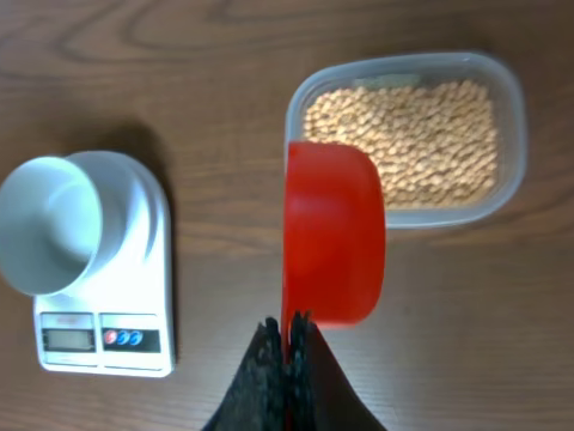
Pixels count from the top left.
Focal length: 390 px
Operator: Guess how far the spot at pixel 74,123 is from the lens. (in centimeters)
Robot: roughly 42 cm
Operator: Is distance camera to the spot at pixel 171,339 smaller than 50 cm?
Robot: yes
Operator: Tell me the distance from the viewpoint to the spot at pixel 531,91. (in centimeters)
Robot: roughly 32 cm
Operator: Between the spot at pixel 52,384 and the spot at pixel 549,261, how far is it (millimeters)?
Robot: roughly 495 mm
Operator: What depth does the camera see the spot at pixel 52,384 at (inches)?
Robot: roughly 16 in
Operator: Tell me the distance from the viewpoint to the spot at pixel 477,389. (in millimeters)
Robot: roughly 317 mm
